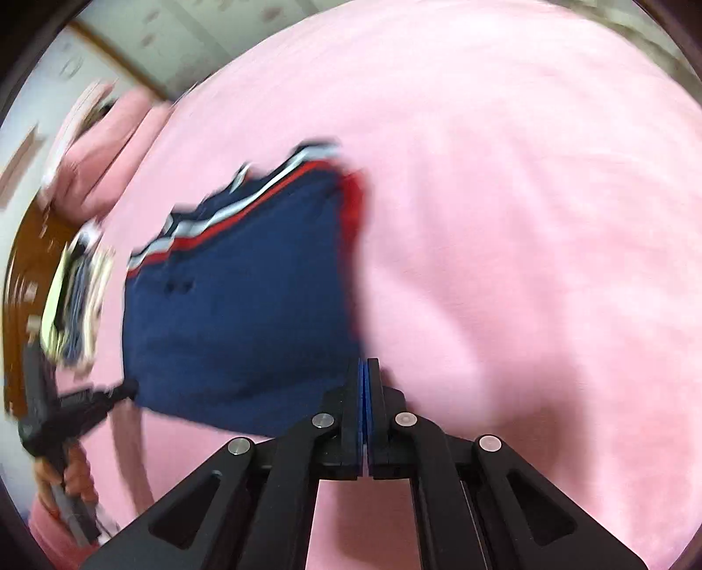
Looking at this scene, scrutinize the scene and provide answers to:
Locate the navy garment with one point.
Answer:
[237,316]

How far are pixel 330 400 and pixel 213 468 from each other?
0.166 ft

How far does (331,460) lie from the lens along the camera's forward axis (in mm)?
68

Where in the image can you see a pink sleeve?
(44,526)

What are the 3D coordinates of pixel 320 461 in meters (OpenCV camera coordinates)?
(-0.009, 0.047, 0.068)

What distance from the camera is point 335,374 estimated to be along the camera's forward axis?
137 millimetres

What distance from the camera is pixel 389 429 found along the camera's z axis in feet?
0.257

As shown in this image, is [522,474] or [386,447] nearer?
[522,474]

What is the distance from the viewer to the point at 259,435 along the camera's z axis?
0.137 metres

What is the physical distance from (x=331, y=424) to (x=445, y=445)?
0.035m

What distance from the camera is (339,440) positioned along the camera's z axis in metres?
0.076

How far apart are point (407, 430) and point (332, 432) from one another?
2.3 centimetres

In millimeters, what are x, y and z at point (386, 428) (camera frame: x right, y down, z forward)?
(11, 42, 79)

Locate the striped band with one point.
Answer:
[228,219]

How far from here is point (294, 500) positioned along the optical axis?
0.158 feet

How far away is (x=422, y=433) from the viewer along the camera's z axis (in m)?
0.072

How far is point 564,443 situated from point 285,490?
0.122m

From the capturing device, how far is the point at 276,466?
0.059 metres
